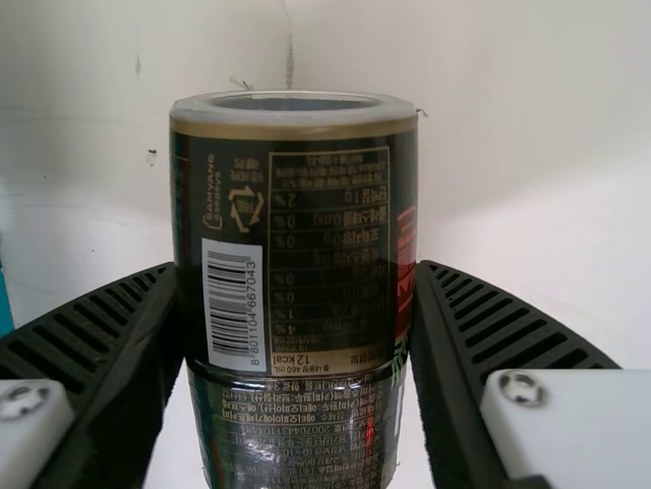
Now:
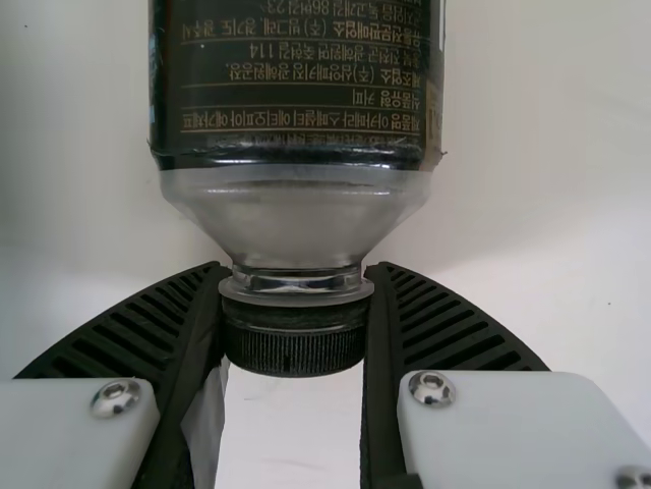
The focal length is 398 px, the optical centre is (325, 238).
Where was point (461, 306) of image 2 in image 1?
on the gripper
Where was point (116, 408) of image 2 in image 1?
on the gripper
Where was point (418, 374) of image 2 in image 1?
on the gripper
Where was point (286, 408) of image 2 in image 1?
out of view
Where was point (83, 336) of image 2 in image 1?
on the gripper
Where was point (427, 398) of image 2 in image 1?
on the gripper
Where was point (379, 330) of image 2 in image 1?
on the gripper
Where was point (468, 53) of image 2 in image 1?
hidden
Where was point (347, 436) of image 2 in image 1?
out of view
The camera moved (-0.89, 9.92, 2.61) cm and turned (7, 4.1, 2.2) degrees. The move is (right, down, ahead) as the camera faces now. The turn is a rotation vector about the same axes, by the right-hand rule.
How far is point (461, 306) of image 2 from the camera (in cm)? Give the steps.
Same point in image 1: it moves with the camera, so can't triangulate
Estimated depth ~ 9.9 cm
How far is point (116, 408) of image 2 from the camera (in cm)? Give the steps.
Same point in image 1: it moves with the camera, so can't triangulate
Estimated depth ~ 6.4 cm
